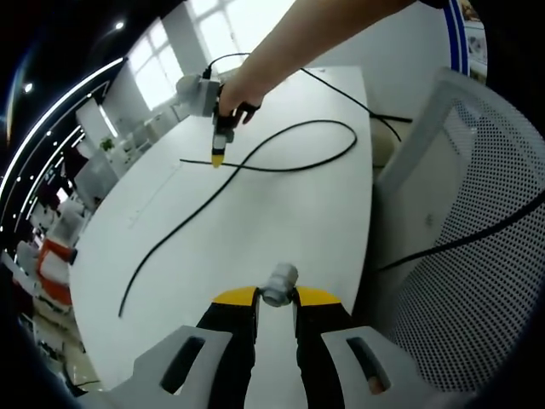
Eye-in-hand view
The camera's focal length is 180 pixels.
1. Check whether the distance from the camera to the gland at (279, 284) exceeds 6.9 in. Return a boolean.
False
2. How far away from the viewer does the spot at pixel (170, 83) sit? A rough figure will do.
228 cm.
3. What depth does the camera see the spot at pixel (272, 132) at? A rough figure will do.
50 cm.
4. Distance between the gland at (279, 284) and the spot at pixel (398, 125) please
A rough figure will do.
239 cm.
